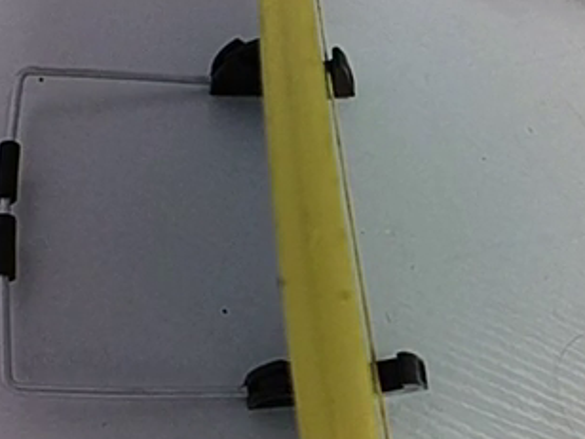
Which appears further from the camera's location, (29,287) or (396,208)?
(396,208)

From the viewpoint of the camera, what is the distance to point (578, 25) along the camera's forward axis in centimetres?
41.2

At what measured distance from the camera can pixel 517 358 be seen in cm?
28.4

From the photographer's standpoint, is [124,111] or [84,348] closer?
[84,348]

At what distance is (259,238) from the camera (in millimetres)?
293

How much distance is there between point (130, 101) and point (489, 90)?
203 mm

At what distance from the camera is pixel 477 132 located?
345mm

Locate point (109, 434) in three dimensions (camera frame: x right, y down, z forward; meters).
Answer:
(-0.074, 0.084, 0.241)

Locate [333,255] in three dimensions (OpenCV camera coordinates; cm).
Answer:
(0.3, 0.3, 5.4)

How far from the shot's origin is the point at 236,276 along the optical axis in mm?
282

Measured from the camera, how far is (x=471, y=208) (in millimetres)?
320

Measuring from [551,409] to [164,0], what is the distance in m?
0.30

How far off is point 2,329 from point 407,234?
0.622 ft

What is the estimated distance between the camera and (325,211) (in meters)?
0.06

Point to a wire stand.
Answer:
(6, 240)

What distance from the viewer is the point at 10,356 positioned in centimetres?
24.8

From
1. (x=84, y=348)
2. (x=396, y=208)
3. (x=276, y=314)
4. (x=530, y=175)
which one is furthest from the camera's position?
(x=530, y=175)

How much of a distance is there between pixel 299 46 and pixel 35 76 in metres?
0.29
